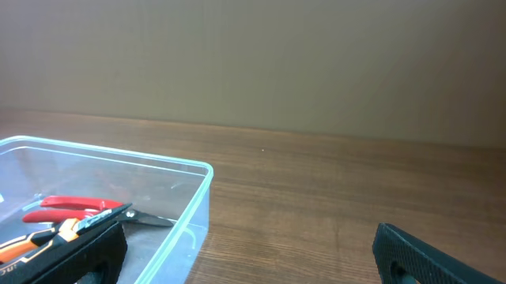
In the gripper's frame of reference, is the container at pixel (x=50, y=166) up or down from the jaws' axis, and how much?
0.117 meters down.
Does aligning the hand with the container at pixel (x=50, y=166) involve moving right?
No.
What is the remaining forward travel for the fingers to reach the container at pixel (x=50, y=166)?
Roughly 0.247 meters.
